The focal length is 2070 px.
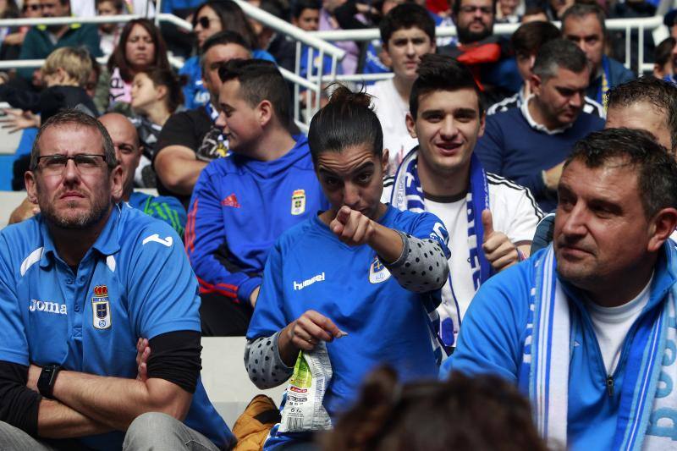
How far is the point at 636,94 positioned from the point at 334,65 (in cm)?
701

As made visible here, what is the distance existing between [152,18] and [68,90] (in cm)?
478

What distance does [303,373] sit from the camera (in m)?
6.65

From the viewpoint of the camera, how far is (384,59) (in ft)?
59.0

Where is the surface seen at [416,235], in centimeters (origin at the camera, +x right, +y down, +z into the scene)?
(27, 3, 707)

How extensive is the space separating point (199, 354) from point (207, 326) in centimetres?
345

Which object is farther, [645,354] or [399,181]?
[399,181]

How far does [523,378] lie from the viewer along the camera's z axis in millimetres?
5652

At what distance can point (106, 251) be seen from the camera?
7.11 meters

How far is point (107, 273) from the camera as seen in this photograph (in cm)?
713

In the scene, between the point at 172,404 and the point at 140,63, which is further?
the point at 140,63

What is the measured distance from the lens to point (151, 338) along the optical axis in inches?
272

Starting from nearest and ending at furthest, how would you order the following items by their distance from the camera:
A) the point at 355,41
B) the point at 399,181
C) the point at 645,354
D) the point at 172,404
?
the point at 645,354 < the point at 172,404 < the point at 399,181 < the point at 355,41

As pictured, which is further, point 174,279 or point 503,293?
point 174,279

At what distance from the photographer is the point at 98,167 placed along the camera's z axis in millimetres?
7336

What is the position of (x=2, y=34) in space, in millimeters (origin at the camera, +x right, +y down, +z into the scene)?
(-3719, -2120, 22937)

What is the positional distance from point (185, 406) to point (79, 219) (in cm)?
77

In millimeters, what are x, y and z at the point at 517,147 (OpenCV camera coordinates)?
(996, -433, 11516)

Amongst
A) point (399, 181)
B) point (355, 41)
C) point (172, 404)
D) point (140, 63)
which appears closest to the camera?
point (172, 404)

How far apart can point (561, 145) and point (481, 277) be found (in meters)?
3.30

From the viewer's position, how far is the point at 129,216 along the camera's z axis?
743cm

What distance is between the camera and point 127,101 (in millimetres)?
15945

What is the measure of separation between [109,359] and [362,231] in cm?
138
